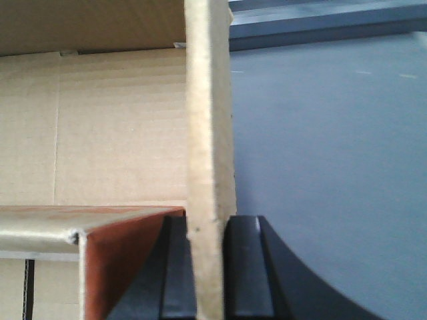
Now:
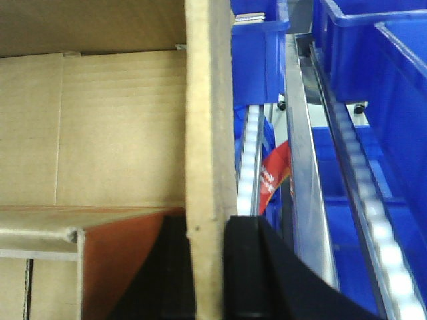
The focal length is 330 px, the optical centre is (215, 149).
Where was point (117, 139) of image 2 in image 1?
[114, 138]
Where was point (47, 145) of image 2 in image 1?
[42, 144]
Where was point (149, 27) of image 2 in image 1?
[145, 23]
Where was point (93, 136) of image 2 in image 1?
[89, 135]
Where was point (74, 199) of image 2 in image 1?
[70, 199]
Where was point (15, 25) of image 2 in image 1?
[8, 23]
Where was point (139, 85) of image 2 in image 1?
[135, 82]
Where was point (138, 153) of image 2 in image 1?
[135, 152]
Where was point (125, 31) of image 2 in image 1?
[121, 28]
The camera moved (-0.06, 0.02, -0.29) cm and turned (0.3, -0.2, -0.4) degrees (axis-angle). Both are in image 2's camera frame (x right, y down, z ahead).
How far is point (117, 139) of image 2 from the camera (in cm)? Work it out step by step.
Match in image 1: (114, 138)
Lens distortion: small
With the camera's turn undone = (114, 138) rotated by (-0.3, 0.2, 0.4) degrees = (115, 139)
Parallax in x = 115 - 117 = -2 px, too small to triangulate
Estimated depth ~ 28.4 cm
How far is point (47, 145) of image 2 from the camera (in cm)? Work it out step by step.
Match in image 1: (42, 144)
Lens distortion: small
With the camera's turn undone = (42, 144) rotated by (-0.3, 0.2, 0.4) degrees = (44, 145)
Parallax in x = 44 - 47 = -3 px, too small to triangulate
Estimated depth ~ 29.7 cm
